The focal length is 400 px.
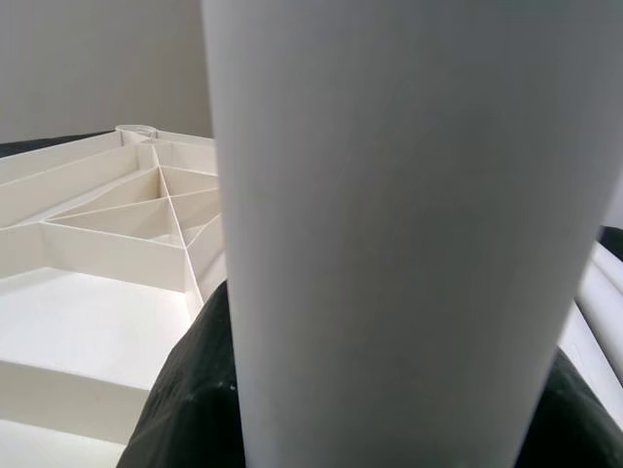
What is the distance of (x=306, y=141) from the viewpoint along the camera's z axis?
1.85 inches

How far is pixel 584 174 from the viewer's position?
0.049 metres

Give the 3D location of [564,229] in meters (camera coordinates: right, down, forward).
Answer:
(0.033, 0.000, 0.051)

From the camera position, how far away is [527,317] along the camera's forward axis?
0.055 metres

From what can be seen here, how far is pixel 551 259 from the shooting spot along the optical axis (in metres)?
0.053

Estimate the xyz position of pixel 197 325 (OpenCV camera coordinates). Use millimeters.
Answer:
(-20, 18, 71)

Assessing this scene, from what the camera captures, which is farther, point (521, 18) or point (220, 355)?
point (220, 355)

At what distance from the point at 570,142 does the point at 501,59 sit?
0.014m

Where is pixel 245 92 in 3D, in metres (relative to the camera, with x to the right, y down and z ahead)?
(-0.008, -0.016, 0.048)

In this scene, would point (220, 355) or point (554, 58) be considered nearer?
point (554, 58)

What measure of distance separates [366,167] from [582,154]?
0.026 metres

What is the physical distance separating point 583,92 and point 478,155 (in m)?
0.014

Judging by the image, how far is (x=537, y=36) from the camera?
0.135 feet

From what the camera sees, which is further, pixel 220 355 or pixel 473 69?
pixel 220 355

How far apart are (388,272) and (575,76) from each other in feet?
0.100

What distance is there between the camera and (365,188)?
0.153 ft

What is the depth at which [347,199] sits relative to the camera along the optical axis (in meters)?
0.047

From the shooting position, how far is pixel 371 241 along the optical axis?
49 mm

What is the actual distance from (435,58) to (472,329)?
0.035 m

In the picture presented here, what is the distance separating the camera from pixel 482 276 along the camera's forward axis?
0.050 metres

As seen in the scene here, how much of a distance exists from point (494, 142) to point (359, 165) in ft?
0.051
